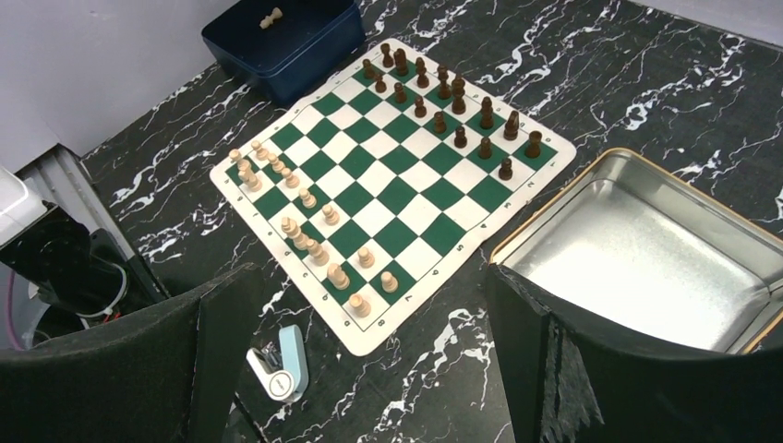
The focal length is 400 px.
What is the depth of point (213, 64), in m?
0.652
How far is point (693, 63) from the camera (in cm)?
48.2
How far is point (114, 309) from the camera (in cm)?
44.6
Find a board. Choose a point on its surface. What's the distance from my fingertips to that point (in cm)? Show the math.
Where the fingertips would meet: at (371, 273), depth ≈ 14.9 cm
Board: at (422, 200), depth ≈ 45.4 cm
Ahead = object depth - fingertip depth = 45.4 - 14.9 = 30.5 cm
Right of the fingertips ≈ 4.2 cm
Down from the fingertips ≈ -4.6 cm
Total distance = √(ahead² + right² + down²) = √(30.5² + 4.2² + (-4.6)²) = 31.1 cm
